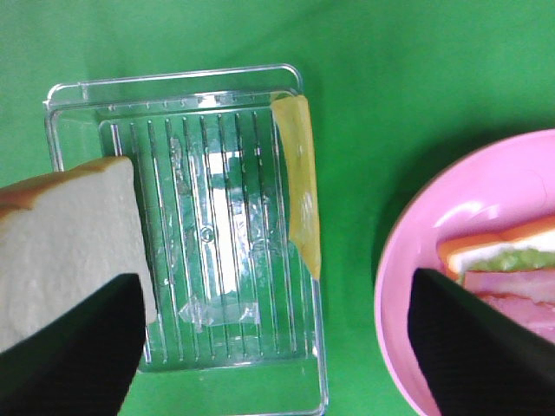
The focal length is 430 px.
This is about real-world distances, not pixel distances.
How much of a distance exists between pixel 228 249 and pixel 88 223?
0.10m

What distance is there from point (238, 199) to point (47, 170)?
0.400ft

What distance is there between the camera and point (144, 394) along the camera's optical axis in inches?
11.70

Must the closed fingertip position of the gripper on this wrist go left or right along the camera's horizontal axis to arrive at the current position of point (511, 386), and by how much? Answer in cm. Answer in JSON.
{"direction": "right", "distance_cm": 4.1}

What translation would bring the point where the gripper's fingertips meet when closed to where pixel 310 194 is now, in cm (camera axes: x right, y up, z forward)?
(1.6, 2.9, 7.7)

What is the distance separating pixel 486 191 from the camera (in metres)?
0.27

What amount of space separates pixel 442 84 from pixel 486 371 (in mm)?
214

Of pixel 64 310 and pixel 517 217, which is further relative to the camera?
pixel 517 217

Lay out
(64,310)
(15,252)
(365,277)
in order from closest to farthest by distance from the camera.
1. (15,252)
2. (64,310)
3. (365,277)

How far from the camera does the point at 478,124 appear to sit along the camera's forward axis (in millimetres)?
266

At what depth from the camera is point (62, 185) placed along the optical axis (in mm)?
192

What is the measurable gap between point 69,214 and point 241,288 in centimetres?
12.6

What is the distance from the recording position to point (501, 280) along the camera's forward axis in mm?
244

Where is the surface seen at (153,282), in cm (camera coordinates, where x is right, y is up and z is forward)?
(-8.0, -6.2, 28.4)

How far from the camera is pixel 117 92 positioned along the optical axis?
10.39 inches

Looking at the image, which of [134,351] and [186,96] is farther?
[186,96]

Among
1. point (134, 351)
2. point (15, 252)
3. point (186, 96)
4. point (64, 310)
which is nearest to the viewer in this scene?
point (134, 351)

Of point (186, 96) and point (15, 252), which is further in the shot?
point (186, 96)

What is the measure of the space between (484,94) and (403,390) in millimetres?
186

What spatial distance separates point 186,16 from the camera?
0.26 m

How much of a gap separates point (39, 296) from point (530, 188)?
0.27 metres

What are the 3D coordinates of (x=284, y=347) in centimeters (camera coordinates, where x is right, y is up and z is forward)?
(0.6, -10.8, 29.1)

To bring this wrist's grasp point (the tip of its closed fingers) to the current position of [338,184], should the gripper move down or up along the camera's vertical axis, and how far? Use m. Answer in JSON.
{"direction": "up", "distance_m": 0.035}

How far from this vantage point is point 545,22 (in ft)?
0.84

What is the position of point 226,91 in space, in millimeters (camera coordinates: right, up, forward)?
(-30, 60, 262)

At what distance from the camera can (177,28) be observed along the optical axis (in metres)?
0.26

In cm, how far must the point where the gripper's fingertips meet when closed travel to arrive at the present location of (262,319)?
17.6
